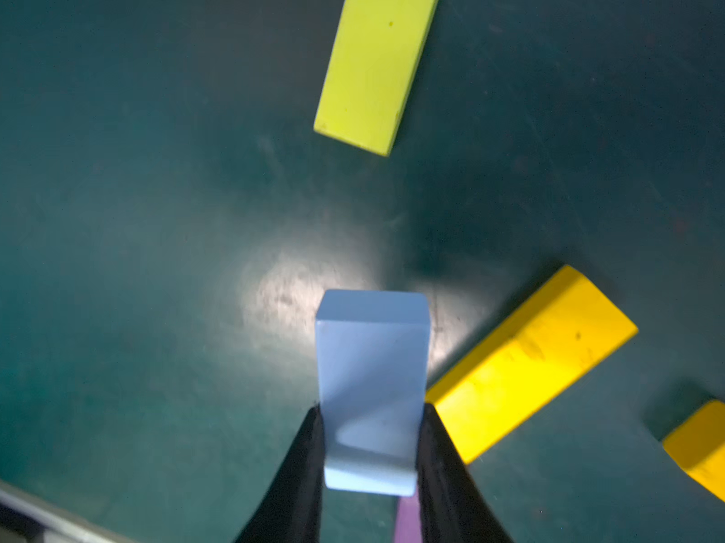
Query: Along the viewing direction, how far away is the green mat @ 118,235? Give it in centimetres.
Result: 15.6
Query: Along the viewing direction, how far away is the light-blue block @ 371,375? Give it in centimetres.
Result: 8.1
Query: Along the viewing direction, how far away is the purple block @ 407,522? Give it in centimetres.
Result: 15.5
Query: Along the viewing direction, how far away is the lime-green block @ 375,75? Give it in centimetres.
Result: 10.7
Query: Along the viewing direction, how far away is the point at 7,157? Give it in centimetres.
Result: 15.5
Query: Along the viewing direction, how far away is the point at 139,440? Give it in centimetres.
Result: 19.0
